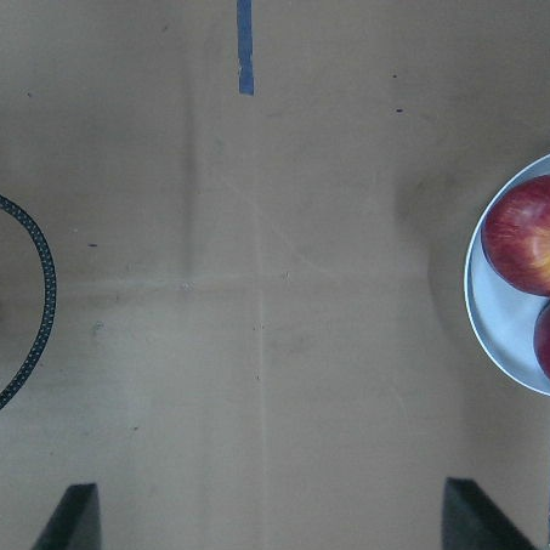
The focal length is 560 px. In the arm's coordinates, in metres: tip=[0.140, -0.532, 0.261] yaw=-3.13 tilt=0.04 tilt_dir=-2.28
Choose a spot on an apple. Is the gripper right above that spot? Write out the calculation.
Apple: pixel (548, 230)
Going straight down, the gripper lands at: (235, 345)
Error right in the picture: about 0.191 m
Error up in the picture: about 0.079 m
Picture right, in the arm's axes = (cos(yaw), sin(yaw)) = (cos(-3.13), sin(-3.13)) = (-1.000, -0.012)
Picture up, in the arm's axes = (-sin(yaw), cos(yaw)) = (0.012, -1.000)
Move = error right * picture right + error up * picture up = 0.191 * (-1.000, -0.012) + 0.079 * (0.012, -1.000) = (-0.190, -0.081) m
Target = tip + move = (0.140, -0.532) + (-0.190, -0.081) = (-0.050, -0.613) m
Distance to move = sqrt((-0.190)^2 + (-0.081)^2) = 0.207 m
Lined up (within 0.02 m)? 0.207 >= 0.02, so no
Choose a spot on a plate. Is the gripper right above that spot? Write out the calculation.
Plate: pixel (503, 312)
Going straight down, the gripper lands at: (235, 345)
Error right in the picture: about 0.198 m
Error up in the picture: about 0.020 m
Picture right, in the arm's axes = (cos(yaw), sin(yaw)) = (cos(-3.13), sin(-3.13)) = (-1.000, -0.012)
Picture up, in the arm's axes = (-sin(yaw), cos(yaw)) = (0.012, -1.000)
Move = error right * picture right + error up * picture up = 0.198 * (-1.000, -0.012) + 0.020 * (0.012, -1.000) = (-0.198, -0.022) m
Target = tip + move = (0.140, -0.532) + (-0.198, -0.022) = (-0.058, -0.554) m
Distance to move = sqrt((-0.198)^2 + (-0.022)^2) = 0.199 m
Lined up (within 0.02 m)? 0.199 >= 0.02, so no
